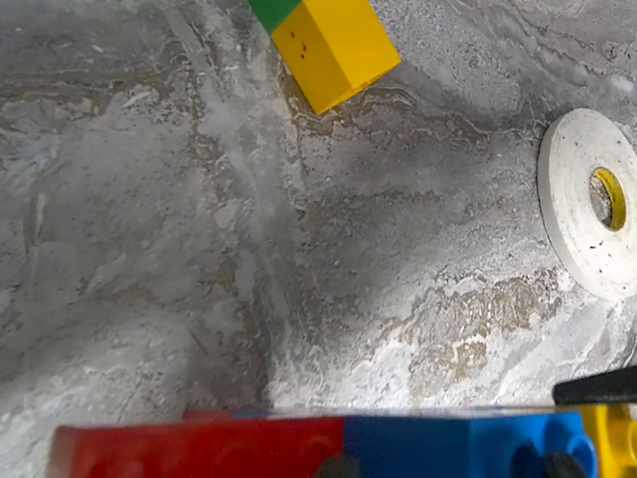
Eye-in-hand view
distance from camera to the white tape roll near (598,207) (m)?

~0.338m.

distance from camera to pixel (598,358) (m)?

~0.313m.

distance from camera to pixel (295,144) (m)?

~0.242m.

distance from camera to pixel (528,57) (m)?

~0.334m.

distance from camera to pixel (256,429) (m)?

~0.101m.

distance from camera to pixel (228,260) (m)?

~0.221m.

